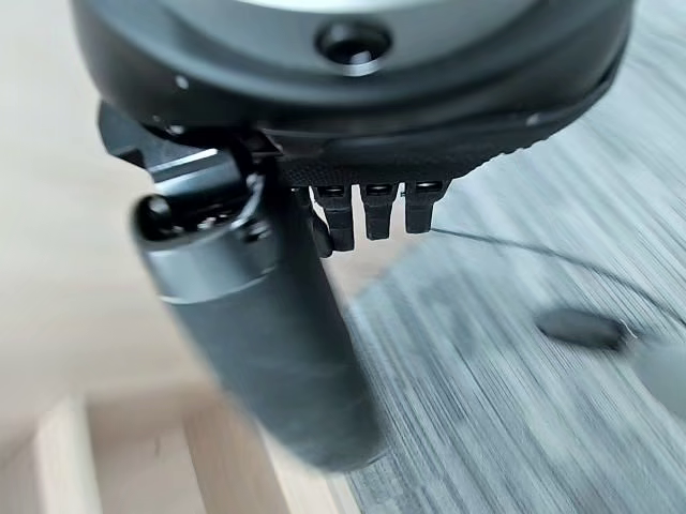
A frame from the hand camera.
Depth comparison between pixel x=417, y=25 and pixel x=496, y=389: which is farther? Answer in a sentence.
For pixel x=417, y=25 versus pixel x=496, y=389, the deeper object is pixel x=496, y=389.
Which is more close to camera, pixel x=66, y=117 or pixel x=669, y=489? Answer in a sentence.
When pixel x=66, y=117 and pixel x=669, y=489 are compared by distance to the camera, the closer is pixel x=66, y=117.
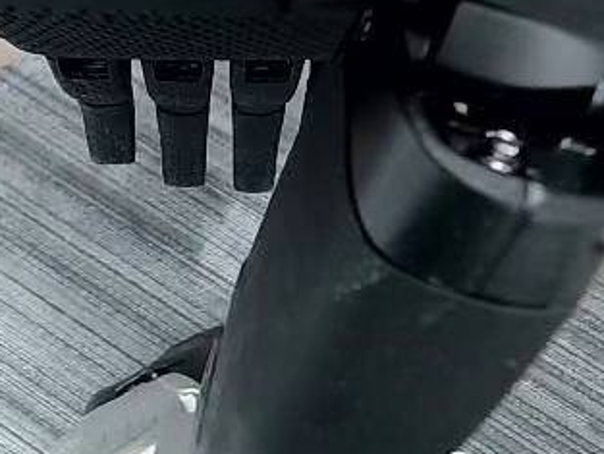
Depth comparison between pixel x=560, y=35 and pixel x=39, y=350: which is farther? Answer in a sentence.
For pixel x=560, y=35 versus pixel x=39, y=350, the deeper object is pixel x=39, y=350.
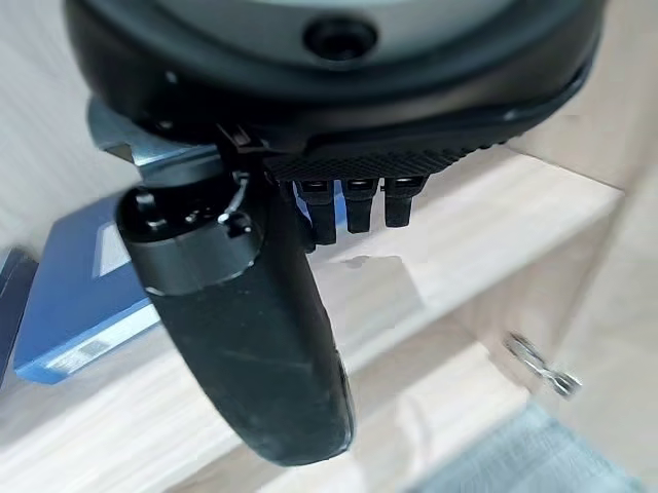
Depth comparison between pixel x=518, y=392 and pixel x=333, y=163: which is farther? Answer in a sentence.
For pixel x=518, y=392 versus pixel x=333, y=163, the deeper object is pixel x=518, y=392.
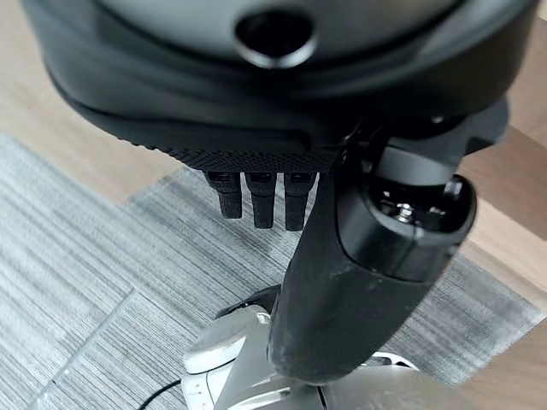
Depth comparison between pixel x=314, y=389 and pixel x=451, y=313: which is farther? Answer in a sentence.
For pixel x=314, y=389 versus pixel x=451, y=313, the deeper object is pixel x=451, y=313.
